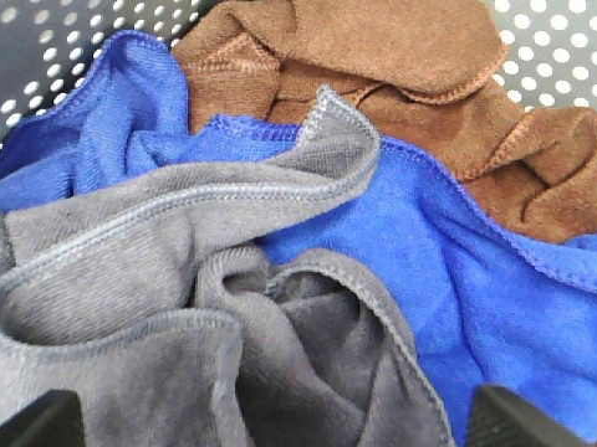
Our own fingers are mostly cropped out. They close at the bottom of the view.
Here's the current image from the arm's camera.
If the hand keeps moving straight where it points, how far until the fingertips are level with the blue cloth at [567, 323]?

10.6 centimetres

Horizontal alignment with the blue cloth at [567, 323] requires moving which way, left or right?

right

